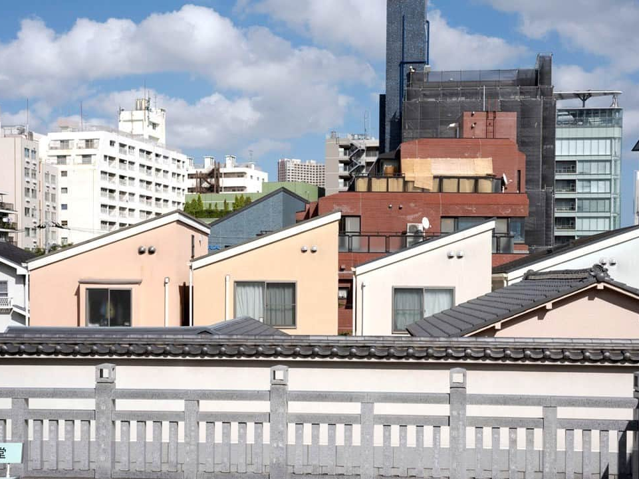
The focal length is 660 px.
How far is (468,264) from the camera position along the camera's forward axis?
18200mm

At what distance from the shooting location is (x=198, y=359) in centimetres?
819

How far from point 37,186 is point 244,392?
7837 cm

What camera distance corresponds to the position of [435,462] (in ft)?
21.5

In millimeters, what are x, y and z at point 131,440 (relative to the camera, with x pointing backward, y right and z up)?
(-7238, -2034, -2187)

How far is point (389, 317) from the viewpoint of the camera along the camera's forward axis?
1819 centimetres

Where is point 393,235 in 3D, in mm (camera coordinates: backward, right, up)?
(-24630, 2745, 148)

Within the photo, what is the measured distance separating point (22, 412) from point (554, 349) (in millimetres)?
5964

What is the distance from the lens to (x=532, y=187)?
47.7 metres

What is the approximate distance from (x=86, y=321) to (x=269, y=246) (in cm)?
523

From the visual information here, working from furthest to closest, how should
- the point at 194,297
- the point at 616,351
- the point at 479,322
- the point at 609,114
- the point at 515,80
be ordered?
1. the point at 609,114
2. the point at 515,80
3. the point at 194,297
4. the point at 479,322
5. the point at 616,351

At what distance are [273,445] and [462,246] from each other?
12.5 m

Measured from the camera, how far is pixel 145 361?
8185 millimetres

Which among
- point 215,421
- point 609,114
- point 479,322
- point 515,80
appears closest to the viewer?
point 215,421

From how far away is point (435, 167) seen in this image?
118 feet

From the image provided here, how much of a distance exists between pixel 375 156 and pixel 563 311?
69.6 metres

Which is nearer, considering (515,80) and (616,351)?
(616,351)

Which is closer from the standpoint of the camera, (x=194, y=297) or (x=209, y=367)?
(x=209, y=367)

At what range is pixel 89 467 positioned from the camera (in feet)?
22.7

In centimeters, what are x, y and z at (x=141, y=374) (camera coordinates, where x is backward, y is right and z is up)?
(-821, -218, -166)

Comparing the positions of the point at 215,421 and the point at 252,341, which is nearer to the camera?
the point at 215,421

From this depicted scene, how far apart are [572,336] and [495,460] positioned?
4.81m

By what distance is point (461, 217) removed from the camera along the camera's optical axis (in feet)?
95.1
